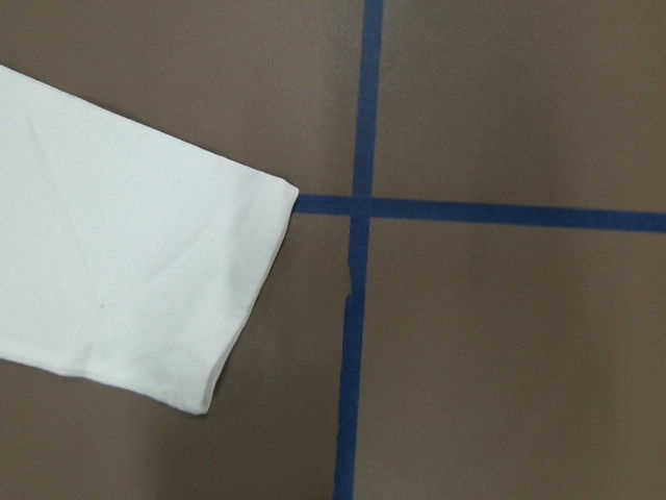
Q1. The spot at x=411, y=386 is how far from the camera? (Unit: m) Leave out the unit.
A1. 0.242

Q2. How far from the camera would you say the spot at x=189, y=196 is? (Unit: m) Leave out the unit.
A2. 0.251

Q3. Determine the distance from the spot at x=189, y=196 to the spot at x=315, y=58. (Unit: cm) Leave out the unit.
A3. 9.8

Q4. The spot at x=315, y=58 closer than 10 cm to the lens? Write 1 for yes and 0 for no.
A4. 0

